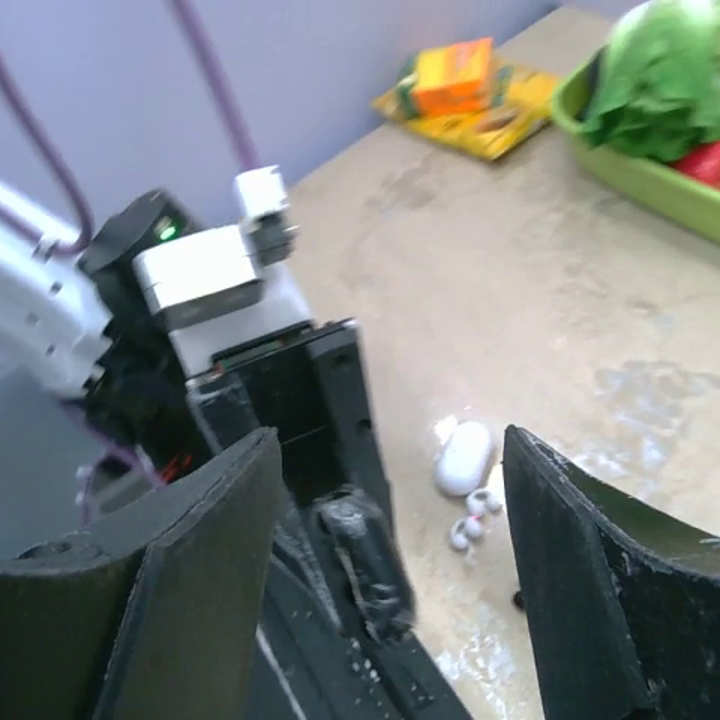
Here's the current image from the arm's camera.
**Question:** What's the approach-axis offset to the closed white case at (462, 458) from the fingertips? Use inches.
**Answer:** 7.0 inches.

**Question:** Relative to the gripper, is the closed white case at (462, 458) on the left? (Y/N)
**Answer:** N.

